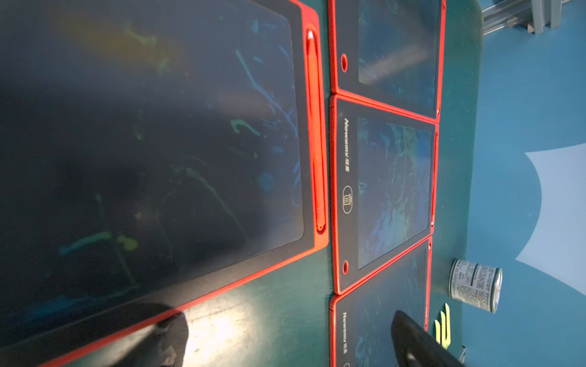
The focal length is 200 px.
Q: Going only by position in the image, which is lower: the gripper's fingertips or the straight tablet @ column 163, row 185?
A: the gripper's fingertips
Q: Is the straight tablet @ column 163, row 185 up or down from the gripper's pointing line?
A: up
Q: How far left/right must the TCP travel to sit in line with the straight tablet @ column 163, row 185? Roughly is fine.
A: left: 2 in
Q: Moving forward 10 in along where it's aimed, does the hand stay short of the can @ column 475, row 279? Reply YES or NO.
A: NO
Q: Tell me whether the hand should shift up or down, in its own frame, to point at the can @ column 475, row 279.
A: down
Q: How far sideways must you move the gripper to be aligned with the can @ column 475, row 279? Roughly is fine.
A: right: 13 in
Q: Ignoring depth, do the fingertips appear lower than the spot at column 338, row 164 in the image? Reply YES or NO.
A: YES
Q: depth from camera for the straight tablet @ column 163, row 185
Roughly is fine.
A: 3 in
